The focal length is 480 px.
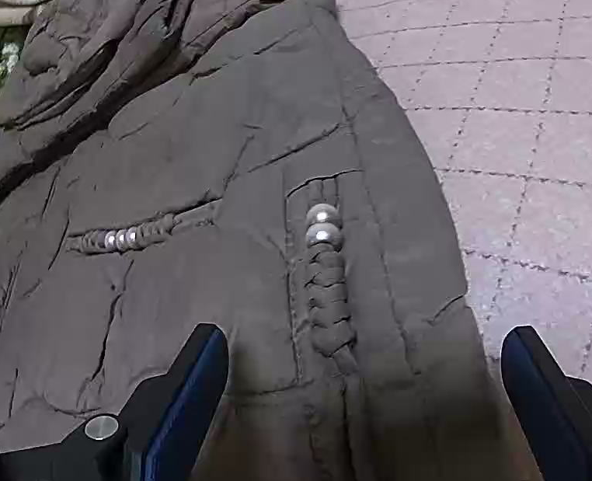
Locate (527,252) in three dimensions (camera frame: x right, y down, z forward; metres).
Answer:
(0.076, 0.005, 0.145)

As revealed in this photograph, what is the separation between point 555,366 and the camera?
8.7cm

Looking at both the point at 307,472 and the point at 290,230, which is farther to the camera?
the point at 290,230

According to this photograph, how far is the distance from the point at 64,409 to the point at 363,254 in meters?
0.143

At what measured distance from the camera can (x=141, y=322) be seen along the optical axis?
17.8 centimetres

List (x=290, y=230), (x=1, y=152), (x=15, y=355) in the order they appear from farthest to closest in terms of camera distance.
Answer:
(x=1, y=152), (x=15, y=355), (x=290, y=230)

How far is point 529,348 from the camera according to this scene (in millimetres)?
94

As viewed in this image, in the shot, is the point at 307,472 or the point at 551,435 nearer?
the point at 551,435

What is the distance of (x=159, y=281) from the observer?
187 millimetres

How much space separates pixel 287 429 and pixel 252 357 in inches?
0.98

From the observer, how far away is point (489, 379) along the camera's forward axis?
4.22 inches

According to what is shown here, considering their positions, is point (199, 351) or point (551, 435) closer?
point (551, 435)

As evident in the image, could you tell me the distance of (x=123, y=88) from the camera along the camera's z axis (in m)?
0.359

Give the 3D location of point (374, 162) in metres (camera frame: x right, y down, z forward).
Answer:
(0.027, -0.027, 0.164)

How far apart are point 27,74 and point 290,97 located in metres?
0.407

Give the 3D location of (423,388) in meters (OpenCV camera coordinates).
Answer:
(0.030, 0.037, 0.111)

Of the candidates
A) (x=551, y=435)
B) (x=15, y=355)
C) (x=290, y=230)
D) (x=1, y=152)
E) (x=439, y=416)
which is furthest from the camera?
(x=1, y=152)

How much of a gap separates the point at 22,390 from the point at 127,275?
8.8 cm

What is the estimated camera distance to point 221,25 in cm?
33.8

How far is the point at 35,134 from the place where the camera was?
0.400m

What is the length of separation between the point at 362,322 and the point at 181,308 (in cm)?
7.1

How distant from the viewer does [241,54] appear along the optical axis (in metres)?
0.274

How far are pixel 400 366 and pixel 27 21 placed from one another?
0.760 m
